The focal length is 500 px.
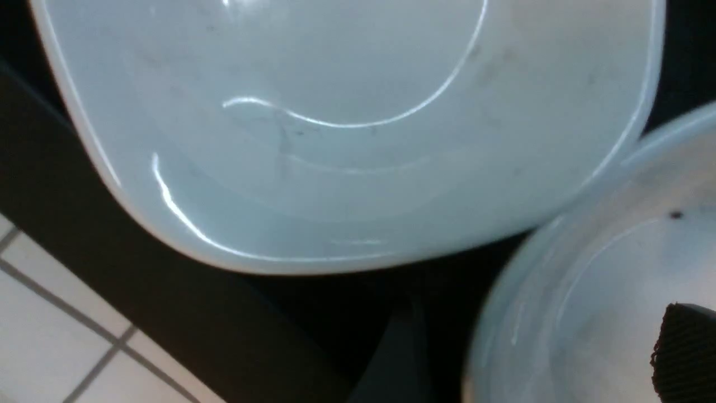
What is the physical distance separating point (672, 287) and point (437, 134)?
8.3 cm

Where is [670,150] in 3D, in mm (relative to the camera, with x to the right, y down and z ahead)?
(68, -13, 112)

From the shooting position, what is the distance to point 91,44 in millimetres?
101

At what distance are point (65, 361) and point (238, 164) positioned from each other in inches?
2.91

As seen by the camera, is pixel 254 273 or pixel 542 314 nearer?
pixel 254 273

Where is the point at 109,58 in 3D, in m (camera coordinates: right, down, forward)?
(-0.051, -0.030, 0.103)

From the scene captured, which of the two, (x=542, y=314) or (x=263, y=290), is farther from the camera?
(x=542, y=314)

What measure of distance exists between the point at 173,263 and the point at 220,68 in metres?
0.045

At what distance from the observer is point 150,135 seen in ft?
0.346

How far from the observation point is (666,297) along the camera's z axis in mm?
144

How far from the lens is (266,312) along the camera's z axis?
110 mm

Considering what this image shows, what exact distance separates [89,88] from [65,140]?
0.037ft

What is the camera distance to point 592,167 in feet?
0.355

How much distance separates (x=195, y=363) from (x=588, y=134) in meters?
0.099

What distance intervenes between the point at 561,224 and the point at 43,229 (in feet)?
0.357

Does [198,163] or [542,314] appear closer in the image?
[198,163]

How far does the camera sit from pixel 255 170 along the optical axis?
0.377ft

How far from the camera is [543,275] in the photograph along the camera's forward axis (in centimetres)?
12.9

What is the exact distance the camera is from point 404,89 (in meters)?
0.124

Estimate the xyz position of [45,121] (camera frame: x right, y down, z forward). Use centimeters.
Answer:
(-6.0, -1.7, 9.8)

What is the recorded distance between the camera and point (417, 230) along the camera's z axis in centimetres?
11.1
